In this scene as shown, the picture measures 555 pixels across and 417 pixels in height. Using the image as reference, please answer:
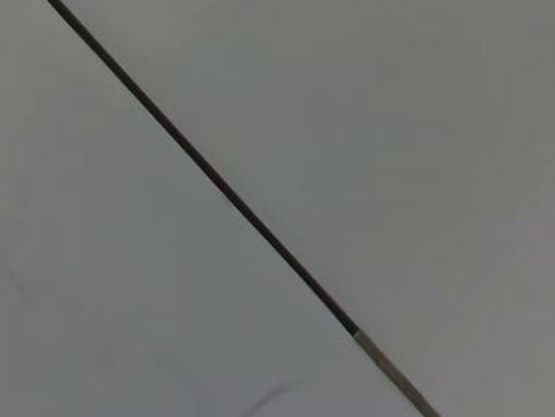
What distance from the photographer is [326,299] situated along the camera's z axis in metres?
0.30

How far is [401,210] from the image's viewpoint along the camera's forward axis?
304mm

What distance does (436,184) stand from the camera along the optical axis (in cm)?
30.6

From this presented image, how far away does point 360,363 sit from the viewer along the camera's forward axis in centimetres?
29.8

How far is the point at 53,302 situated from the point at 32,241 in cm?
2.2

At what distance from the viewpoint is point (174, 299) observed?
11.55 inches

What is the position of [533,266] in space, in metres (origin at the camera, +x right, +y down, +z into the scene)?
(0.093, 0.021, 0.307)

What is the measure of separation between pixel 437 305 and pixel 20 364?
147 mm

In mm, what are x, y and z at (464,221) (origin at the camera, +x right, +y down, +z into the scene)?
(68, 5, 306)

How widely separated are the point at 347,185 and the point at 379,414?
0.08m

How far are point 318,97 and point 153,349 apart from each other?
0.351 ft

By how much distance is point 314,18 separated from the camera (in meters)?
0.31

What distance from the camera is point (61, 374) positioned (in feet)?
0.94

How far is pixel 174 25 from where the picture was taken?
0.991 feet

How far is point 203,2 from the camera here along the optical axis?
0.30m

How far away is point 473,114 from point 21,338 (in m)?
0.18

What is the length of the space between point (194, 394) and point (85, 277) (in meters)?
0.06

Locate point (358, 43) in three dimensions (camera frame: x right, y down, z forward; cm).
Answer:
(3.0, -6.0, 30.8)
